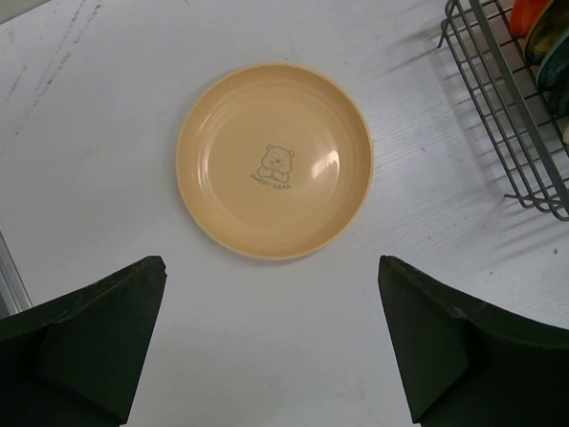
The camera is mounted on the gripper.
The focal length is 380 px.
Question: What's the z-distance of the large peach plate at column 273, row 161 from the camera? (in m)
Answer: Somewhere near 0.398m.

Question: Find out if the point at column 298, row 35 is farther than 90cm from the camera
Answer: no

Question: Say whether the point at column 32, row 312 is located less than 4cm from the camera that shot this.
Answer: no

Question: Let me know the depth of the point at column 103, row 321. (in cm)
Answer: Depth: 10.0cm.

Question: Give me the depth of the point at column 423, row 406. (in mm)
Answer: Somewhere near 100mm.

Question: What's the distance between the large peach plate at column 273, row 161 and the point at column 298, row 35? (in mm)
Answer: Straight line: 141mm.

